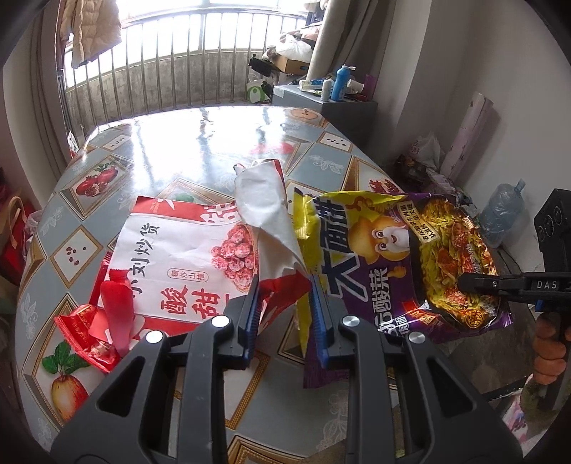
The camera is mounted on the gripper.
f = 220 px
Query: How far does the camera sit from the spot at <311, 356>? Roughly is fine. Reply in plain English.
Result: From the viewpoint of this photo, the spot at <311, 356> is 0.13 meters away.
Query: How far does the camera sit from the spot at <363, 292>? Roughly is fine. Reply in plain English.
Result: From the viewpoint of this photo, the spot at <363, 292> is 0.17 meters away.
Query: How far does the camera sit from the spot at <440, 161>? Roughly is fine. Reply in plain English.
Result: From the viewpoint of this photo, the spot at <440, 161> is 1.31 meters away.
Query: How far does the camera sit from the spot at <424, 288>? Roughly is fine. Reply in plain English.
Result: From the viewpoint of this photo, the spot at <424, 288> is 0.16 meters away.
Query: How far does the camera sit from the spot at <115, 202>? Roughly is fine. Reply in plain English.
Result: From the viewpoint of this photo, the spot at <115, 202> is 0.23 meters away.
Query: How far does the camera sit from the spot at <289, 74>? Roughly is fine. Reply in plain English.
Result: From the viewpoint of this photo, the spot at <289, 74> is 1.38 meters away.
